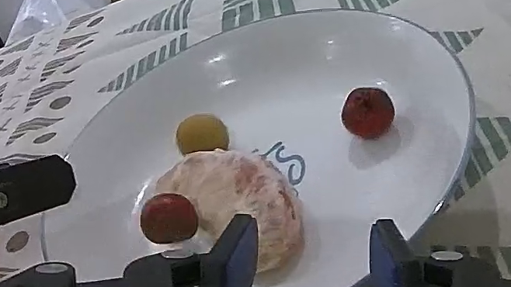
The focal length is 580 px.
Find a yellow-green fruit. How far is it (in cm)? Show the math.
Location: (201, 129)
Edge pixels: (176, 136), (226, 129)
Size in pixels = √((226 − 176)² + (136 − 129)²) = 50 px
Physical size ≈ 2.7 cm
Depth = focal length × physical size / size in pixels = 580 × 2.7 / 50 = 31.3 cm
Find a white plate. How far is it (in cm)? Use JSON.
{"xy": [279, 77], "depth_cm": 32.4}
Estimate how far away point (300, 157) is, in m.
0.283
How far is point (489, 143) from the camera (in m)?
0.256
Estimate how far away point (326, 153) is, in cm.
28.0
